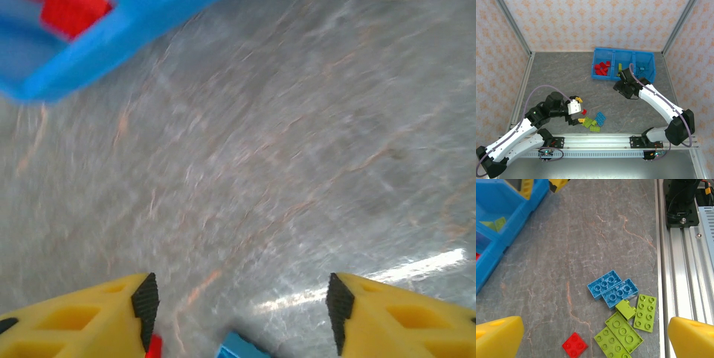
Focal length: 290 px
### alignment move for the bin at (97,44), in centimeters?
10.5 left, then 6.7 up

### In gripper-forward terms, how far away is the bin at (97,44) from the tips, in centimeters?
16.2

